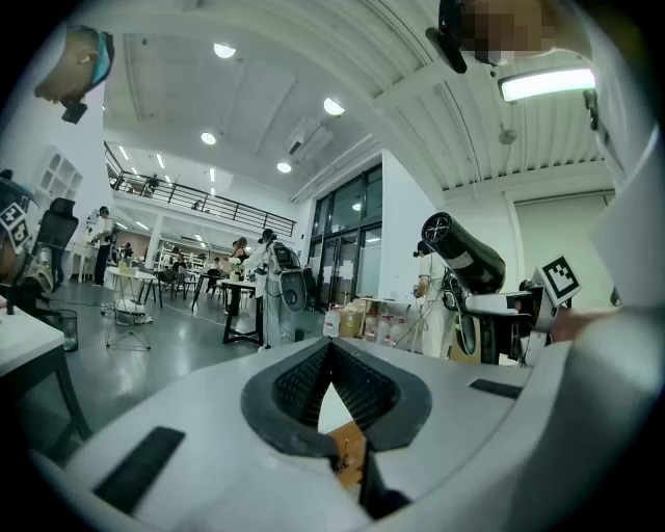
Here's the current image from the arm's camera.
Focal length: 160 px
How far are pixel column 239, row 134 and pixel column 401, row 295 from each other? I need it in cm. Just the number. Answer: 693.5
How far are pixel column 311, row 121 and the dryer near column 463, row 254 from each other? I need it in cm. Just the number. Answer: 535.0
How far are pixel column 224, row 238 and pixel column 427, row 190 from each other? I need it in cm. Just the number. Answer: 659.3
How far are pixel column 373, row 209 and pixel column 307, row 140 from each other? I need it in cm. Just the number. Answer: 306.2
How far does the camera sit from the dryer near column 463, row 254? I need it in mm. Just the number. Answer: 168
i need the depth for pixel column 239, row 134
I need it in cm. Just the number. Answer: 411.4
